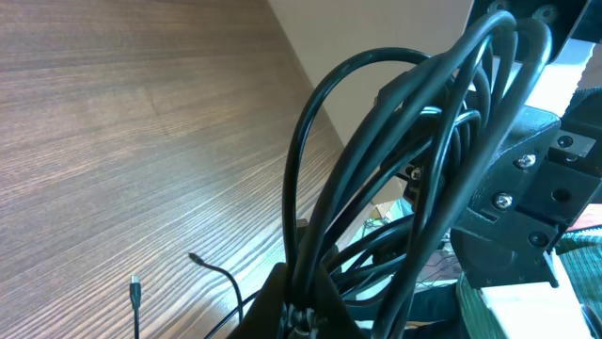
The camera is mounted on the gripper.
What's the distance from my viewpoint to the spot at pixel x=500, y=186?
14.3 cm
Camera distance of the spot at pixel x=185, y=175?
51.6 cm
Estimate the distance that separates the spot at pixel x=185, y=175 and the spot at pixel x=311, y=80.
50.2 cm
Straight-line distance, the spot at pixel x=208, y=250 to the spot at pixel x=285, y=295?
46.8 cm
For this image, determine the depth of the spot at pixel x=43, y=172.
38.0 cm
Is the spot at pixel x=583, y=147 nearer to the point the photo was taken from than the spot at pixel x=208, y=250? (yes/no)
yes
